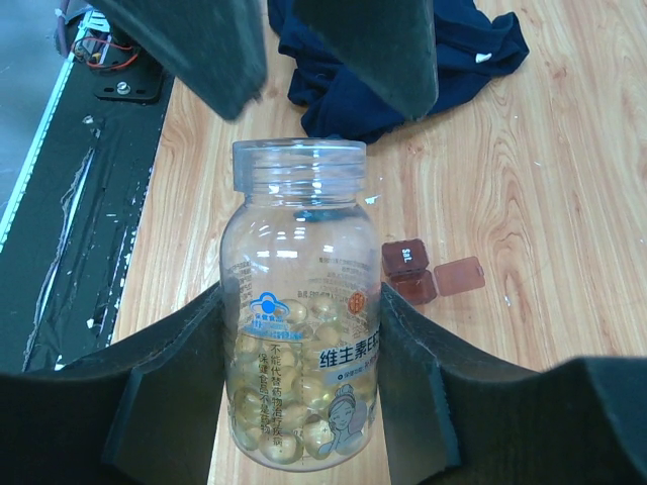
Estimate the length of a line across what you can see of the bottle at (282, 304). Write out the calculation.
Physical size ≈ 4.5 cm
Edges: (224, 304), (378, 304)
Size in the image = 378 - 224 = 154 px
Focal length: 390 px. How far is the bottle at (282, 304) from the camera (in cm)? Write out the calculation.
Depth = focal length · physical size / size in the image = 390 · 4.5 / 154 = 11.4 cm
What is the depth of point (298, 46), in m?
0.404
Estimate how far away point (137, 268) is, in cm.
35.9
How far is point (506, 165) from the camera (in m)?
0.422
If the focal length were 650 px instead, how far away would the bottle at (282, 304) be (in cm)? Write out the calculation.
Depth = focal length · physical size / size in the image = 650 · 4.5 / 154 = 19.0 cm
